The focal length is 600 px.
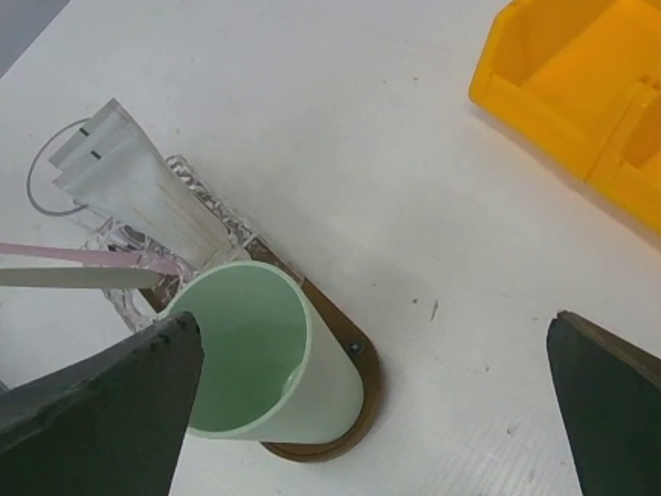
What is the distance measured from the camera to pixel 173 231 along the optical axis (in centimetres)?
35.8

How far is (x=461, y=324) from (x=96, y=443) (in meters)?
0.339

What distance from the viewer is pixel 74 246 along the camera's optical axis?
57.2cm

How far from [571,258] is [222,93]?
369 mm

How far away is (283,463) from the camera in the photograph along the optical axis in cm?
41.3

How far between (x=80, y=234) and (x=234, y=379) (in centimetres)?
29.5

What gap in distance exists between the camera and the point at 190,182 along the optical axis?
0.518 m

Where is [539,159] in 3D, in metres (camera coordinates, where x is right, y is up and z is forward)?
(0.160, 0.068, 0.443)

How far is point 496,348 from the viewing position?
0.395 m

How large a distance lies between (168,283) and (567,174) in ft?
0.960

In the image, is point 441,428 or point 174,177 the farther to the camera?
point 441,428

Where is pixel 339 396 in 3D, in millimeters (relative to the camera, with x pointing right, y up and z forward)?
(5, -83, 331)

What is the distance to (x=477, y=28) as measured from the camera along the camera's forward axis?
1.704 feet

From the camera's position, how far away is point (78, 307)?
0.536 m

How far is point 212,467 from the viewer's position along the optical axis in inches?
16.91

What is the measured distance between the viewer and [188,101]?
60.4 cm

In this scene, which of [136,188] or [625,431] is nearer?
[625,431]

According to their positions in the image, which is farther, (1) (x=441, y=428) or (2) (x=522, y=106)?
(2) (x=522, y=106)

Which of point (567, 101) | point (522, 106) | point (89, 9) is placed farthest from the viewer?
point (89, 9)

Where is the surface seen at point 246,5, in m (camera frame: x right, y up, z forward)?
(-0.088, 0.257, 0.639)

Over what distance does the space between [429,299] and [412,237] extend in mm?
53

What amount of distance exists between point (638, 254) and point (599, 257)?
0.026 m

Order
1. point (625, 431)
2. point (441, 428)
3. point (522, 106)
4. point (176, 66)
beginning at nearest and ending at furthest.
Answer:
point (625, 431)
point (441, 428)
point (522, 106)
point (176, 66)
